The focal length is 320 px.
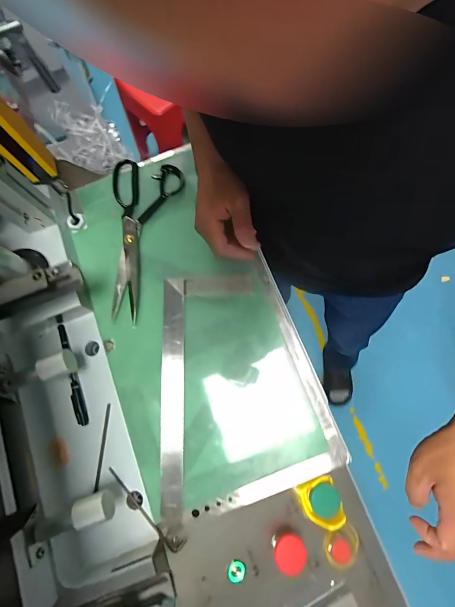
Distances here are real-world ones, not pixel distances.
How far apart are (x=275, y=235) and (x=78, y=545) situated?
465 millimetres

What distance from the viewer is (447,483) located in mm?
327

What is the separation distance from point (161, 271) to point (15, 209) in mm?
199

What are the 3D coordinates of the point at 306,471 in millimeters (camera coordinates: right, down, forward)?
(96, 203, 386)

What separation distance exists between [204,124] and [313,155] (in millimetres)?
142

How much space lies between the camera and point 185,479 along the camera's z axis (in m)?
0.391

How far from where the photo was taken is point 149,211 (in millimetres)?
477

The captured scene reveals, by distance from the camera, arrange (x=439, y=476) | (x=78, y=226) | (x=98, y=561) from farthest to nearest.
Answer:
1. (x=78, y=226)
2. (x=98, y=561)
3. (x=439, y=476)

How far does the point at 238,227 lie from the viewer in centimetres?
38.0

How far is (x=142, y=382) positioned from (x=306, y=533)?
28.9cm

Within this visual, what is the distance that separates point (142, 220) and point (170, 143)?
0.962 m

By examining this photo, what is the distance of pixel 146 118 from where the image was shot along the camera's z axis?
1253 mm

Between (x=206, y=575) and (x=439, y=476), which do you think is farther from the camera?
(x=206, y=575)

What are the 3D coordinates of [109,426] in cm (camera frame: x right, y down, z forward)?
(-15.5, 16.1, 41.9)

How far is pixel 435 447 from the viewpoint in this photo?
1.140 ft

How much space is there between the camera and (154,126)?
124.9 cm

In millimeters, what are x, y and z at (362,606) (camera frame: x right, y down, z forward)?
(164, 369, 388)

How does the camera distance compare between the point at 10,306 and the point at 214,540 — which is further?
the point at 214,540

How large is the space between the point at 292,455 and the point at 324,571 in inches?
6.19

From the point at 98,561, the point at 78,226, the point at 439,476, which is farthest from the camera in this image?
the point at 78,226

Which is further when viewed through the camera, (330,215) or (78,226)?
(78,226)

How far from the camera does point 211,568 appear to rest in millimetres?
385

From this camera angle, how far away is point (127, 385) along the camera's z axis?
1.392 feet
